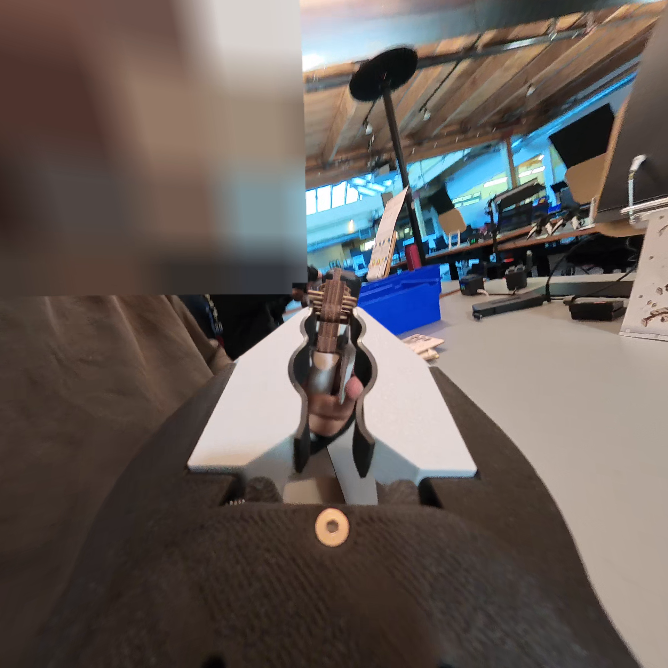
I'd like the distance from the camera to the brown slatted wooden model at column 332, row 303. Approximately 13.8 cm.
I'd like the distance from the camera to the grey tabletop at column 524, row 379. Approximately 34.9 cm.
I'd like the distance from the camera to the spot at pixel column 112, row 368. Approximately 23.4 cm.
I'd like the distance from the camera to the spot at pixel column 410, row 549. Approximately 4.7 cm.
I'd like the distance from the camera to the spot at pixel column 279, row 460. Approximately 6.8 cm.
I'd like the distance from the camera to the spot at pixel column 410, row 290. Approximately 67.4 cm.
